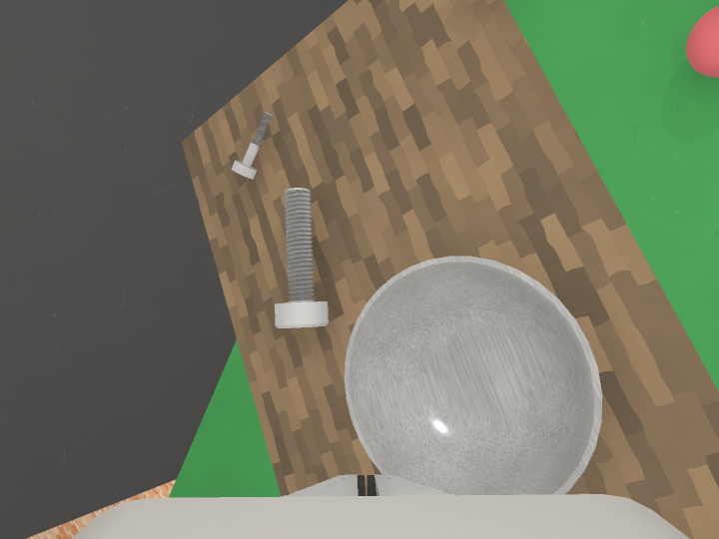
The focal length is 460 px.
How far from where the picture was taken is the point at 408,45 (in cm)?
32.4

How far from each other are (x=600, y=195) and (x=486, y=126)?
0.266 ft

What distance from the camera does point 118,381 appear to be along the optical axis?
0.736 metres

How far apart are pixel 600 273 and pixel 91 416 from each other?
30.03 inches

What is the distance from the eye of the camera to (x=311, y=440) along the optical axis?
34.5cm

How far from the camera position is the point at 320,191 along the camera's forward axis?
35.5 cm

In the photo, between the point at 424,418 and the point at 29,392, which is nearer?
the point at 424,418

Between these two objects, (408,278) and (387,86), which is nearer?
(408,278)

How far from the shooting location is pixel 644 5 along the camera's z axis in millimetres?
253

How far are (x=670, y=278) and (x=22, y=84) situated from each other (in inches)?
22.77

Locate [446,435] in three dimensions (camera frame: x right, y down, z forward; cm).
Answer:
(5.3, 10.1, 28.1)

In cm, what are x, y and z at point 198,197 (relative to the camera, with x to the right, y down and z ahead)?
(-14.8, -6.6, 42.3)

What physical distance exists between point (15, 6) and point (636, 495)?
621 millimetres

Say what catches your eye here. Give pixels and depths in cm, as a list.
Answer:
- bowl (473, 381): 28.3 cm
- bolt (300, 267): 33.0 cm

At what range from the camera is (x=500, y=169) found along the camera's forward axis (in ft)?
0.941

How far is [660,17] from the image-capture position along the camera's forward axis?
0.818 feet

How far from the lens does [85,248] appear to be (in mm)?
591
